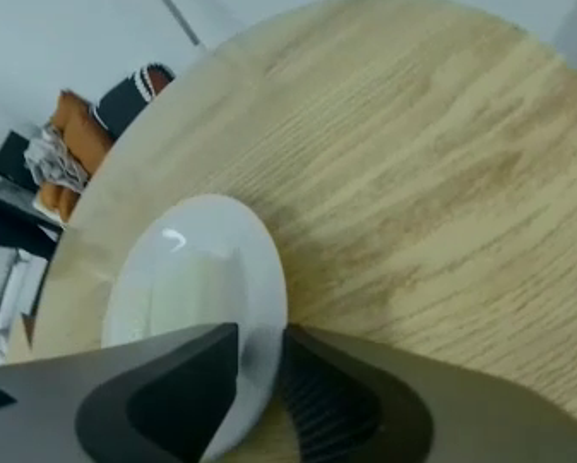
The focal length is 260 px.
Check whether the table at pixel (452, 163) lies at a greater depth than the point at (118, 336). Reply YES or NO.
NO.
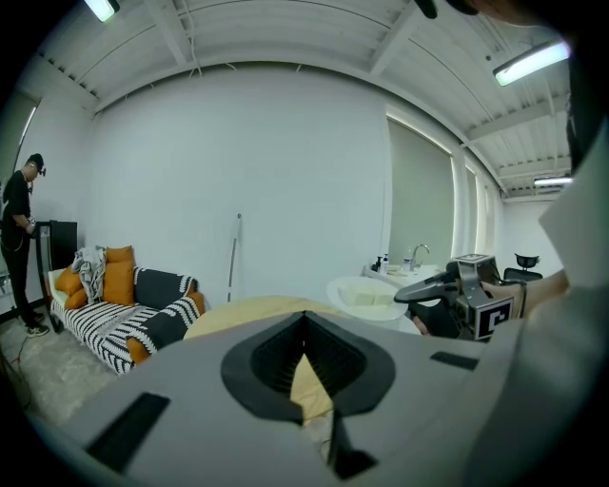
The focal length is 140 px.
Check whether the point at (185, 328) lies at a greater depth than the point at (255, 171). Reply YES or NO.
NO.
